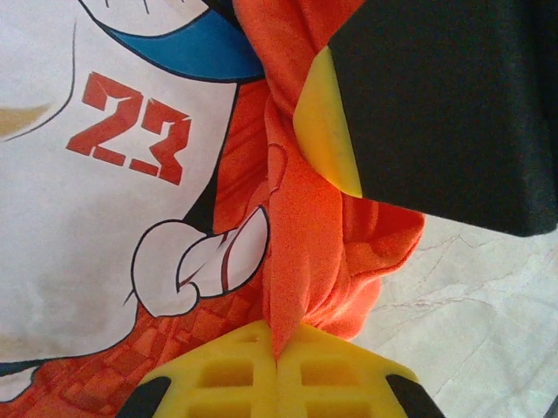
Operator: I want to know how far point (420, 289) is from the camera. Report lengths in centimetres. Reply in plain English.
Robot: The distance between the lens and point (420, 289) is 17.9cm.
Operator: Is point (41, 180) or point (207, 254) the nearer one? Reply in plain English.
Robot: Looking at point (41, 180) and point (207, 254), what sits nearer the lens is point (41, 180).
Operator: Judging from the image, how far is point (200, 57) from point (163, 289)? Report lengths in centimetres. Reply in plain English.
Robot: Point (163, 289) lies at a distance from point (200, 57) of about 8.2cm.
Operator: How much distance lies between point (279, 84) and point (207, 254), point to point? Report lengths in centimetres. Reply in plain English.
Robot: The straight-line distance between point (279, 84) and point (207, 254) is 6.4cm.
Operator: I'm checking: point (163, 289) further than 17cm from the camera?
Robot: No
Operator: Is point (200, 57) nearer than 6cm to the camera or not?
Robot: No
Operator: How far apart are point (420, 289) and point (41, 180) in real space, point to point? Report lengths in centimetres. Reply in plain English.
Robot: Taking depth into account, point (420, 289) and point (41, 180) are 17.3cm apart.
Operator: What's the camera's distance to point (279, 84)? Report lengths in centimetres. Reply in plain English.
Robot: The z-distance from the camera to point (279, 84) is 11.7cm.
